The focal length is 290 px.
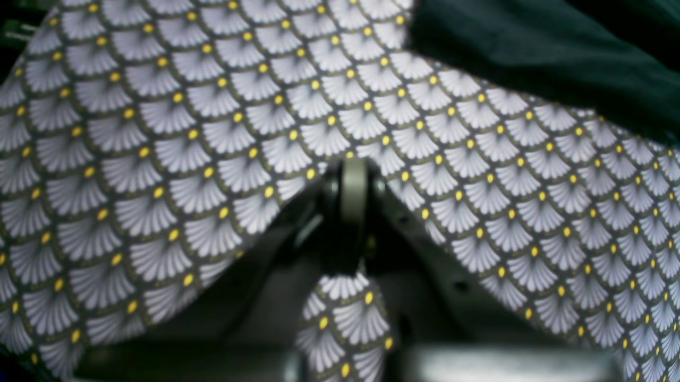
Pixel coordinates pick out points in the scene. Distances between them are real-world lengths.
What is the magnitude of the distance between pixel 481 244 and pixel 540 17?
182 mm

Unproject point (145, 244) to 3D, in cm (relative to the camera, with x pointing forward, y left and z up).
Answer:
(15.9, 11.1, -2.8)

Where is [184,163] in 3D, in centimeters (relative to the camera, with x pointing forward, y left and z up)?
(17.2, 9.7, 1.8)

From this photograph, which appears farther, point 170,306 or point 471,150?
point 471,150

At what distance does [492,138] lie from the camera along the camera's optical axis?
206 millimetres

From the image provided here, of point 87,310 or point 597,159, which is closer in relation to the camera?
point 87,310

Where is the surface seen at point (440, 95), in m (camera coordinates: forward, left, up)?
(0.209, -0.069, 0.071)

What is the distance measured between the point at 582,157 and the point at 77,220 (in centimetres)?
33.1

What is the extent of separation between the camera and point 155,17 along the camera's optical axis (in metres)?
0.192

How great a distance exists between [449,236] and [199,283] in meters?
0.150

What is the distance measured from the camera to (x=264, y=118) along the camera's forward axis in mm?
186

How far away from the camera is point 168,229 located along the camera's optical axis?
0.533 ft

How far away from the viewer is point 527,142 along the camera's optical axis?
0.685 feet

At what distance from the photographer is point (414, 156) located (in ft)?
0.637

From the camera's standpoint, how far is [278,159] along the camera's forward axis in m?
0.181

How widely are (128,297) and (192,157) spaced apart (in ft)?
0.274

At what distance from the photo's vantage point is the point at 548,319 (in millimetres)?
182

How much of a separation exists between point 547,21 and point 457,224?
0.175 meters

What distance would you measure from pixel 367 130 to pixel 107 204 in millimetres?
160

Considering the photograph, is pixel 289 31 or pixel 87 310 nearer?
pixel 87 310

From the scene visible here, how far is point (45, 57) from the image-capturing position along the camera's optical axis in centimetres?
17.5
